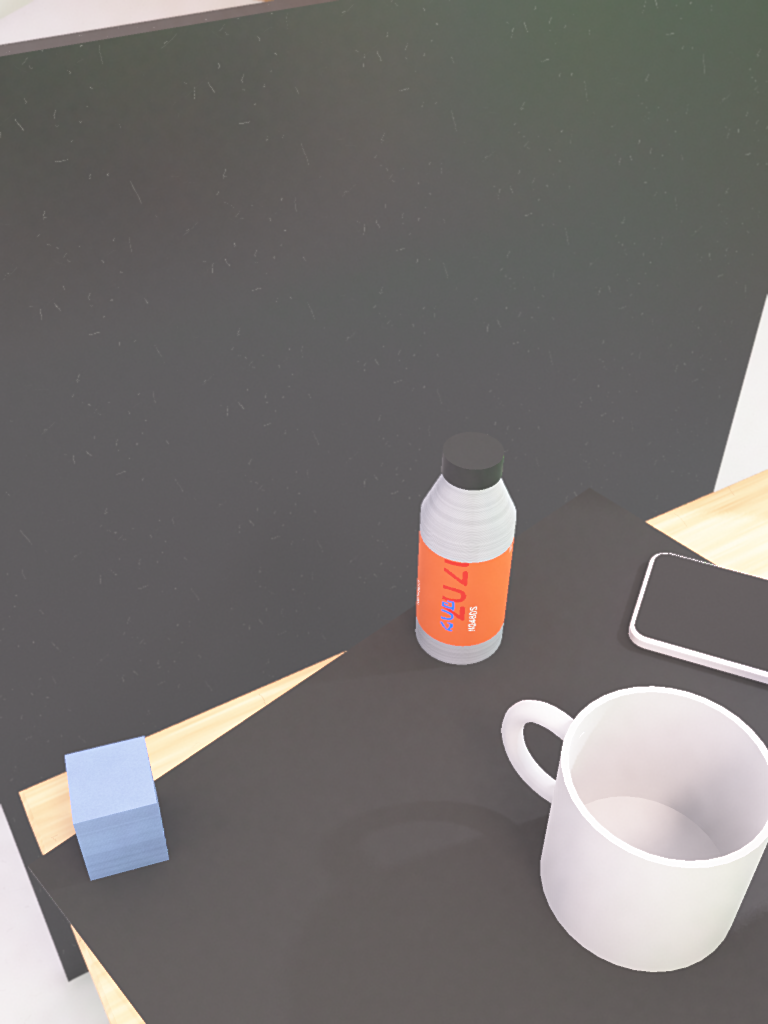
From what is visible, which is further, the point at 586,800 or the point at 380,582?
the point at 380,582

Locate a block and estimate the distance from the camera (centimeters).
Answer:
[115, 808], 47.6 centimeters

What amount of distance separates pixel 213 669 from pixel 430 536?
0.527 meters

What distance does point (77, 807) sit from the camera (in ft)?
1.561

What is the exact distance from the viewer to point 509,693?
1.918 ft

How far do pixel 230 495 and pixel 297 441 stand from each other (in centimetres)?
7.2

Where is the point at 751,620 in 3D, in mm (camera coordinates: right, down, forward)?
(207, 61, 615)

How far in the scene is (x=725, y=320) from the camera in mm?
1125

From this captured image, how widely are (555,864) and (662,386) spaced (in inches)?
29.57

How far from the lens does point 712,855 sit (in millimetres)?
508

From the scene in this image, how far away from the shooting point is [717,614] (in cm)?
61.9

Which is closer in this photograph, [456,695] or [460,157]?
[456,695]

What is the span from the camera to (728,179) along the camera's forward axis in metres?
1.002

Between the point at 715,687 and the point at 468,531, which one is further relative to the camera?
the point at 715,687

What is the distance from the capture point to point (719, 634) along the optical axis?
60.7cm

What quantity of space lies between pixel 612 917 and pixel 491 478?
20.4 centimetres

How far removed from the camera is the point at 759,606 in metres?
0.624

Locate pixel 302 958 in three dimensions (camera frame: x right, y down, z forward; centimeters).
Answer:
(-3.5, 19.3, 47.3)

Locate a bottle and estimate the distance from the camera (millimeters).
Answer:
(465, 552), 544 millimeters
